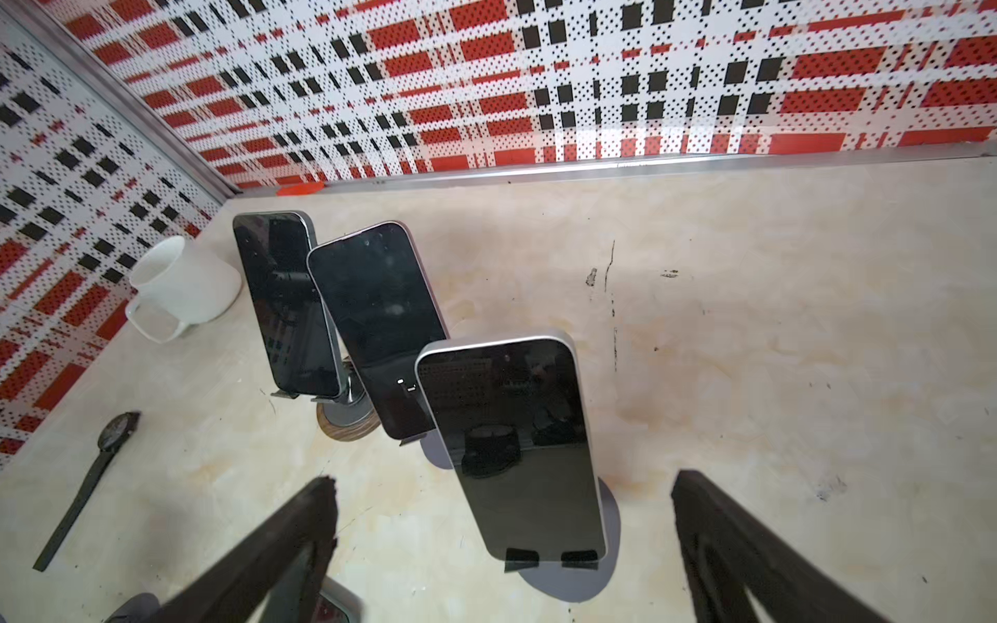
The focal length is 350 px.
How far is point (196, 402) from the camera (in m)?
0.43
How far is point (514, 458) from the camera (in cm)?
17.1
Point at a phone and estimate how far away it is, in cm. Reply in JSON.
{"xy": [500, 386], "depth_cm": 15.2}
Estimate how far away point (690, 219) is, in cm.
37.9
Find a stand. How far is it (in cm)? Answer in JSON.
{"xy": [576, 582], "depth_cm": 24.5}
